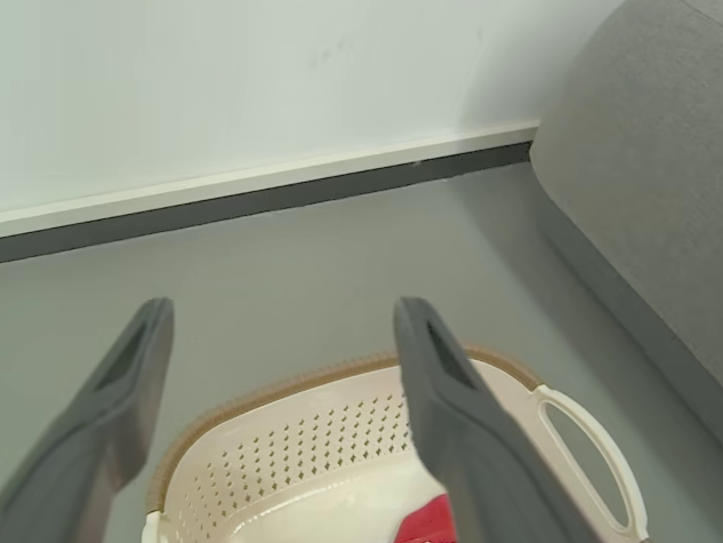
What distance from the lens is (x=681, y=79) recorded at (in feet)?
1.589

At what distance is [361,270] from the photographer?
654mm

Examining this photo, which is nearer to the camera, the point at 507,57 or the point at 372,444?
the point at 372,444

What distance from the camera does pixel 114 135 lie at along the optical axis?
1.751 feet

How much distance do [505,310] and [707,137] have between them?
257mm

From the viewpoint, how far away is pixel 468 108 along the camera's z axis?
70.9 centimetres

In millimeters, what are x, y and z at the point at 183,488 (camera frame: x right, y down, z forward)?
(-117, 145, 349)

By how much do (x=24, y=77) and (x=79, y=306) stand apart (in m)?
0.235

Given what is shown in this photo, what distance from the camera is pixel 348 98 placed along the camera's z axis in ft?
2.046

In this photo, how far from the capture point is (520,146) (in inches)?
30.87

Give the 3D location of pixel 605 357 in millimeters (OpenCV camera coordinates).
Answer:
(259, 92, 623)

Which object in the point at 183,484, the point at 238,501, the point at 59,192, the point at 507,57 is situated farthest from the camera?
the point at 507,57

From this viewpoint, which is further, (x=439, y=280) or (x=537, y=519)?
(x=439, y=280)

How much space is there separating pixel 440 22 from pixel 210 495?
1.691 ft

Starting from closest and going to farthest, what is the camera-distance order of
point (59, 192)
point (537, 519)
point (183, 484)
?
point (537, 519), point (183, 484), point (59, 192)

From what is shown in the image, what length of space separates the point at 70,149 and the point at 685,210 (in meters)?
0.563

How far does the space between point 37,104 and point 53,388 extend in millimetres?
270

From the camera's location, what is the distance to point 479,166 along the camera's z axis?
2.564 feet

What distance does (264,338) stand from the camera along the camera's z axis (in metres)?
0.573

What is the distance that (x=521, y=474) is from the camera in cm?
8.3

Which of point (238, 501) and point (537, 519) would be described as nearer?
point (537, 519)

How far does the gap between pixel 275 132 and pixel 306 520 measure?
40.3 cm

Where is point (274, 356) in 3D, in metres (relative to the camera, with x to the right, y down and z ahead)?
(-0.089, 0.087, 0.562)
